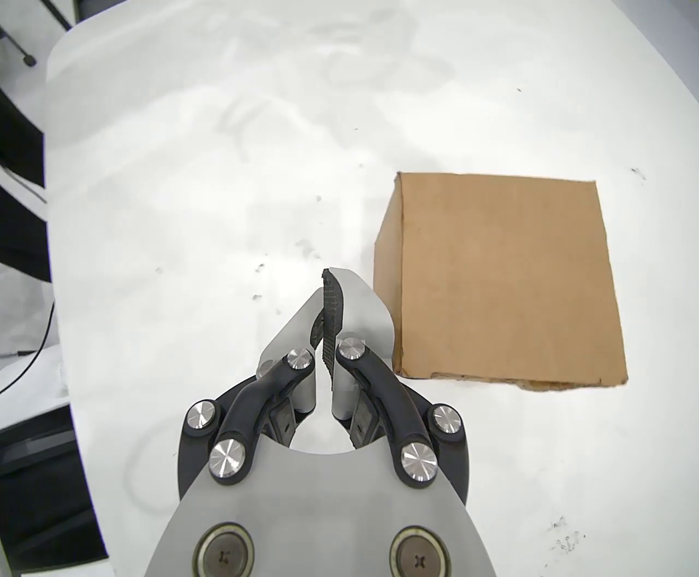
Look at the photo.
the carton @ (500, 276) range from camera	93mm.
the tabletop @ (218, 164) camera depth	205mm.
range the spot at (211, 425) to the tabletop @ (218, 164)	198mm.
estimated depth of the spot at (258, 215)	194mm.
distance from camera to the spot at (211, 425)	68mm.
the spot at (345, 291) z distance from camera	100mm.
